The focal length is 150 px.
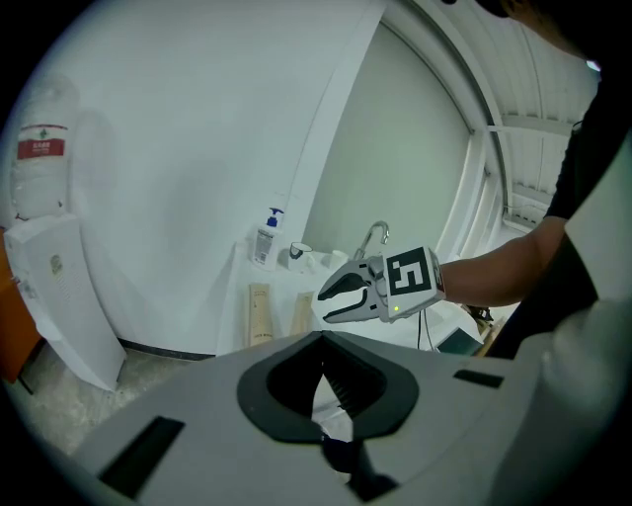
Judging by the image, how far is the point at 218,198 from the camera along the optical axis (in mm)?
426

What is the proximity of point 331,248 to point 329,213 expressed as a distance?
0.662 ft

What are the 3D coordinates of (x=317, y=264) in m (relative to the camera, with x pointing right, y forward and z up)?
(-0.006, 0.618, -0.039)

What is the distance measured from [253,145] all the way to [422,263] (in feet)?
1.82

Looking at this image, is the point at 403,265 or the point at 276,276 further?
the point at 276,276

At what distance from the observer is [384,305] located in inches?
7.94

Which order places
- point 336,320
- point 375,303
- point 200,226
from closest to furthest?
point 375,303
point 336,320
point 200,226

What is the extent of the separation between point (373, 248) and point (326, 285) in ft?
2.68

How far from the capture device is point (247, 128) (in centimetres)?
36.8

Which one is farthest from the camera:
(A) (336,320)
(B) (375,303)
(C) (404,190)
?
(C) (404,190)

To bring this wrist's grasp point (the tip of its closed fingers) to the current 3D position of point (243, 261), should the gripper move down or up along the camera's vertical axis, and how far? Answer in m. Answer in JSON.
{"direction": "up", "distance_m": 0.033}

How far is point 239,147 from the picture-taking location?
38.6 cm

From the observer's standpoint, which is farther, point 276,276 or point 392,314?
point 276,276

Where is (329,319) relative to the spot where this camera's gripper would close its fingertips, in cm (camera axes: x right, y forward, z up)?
(1.0, 13.4, -5.8)

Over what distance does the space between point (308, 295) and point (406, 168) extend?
1.03 metres

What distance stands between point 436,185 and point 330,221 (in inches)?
42.97

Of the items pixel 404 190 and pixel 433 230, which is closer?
pixel 404 190

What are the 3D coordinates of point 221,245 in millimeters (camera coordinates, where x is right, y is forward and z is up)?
(-358, 492, 35)

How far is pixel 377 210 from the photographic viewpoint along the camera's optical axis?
2.896 ft

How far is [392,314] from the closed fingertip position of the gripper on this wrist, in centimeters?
10.2

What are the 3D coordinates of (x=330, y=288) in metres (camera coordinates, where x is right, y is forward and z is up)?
(0.021, 0.265, -0.060)

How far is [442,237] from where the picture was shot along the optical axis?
1368 mm

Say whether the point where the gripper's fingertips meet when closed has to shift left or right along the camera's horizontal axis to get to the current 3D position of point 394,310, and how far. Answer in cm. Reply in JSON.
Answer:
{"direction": "right", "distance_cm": 8.5}

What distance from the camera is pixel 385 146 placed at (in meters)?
0.73

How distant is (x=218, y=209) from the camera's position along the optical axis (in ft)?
1.44

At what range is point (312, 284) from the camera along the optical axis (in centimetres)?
50.5

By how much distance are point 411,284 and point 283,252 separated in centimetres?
48.1
